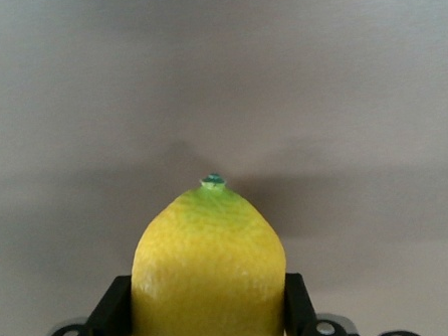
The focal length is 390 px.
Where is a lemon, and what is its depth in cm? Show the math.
Position in the image: (208, 269)
Opposite edges: (132, 280), (283, 280)
Size in pixels = 283 - 132 = 151 px
Actual size ≈ 5.1 cm
Depth = focal length × actual size / size in pixels = 390 × 5.1 / 151 = 13.2 cm
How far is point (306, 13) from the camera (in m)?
0.149
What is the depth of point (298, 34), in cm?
15.3
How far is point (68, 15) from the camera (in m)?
0.161
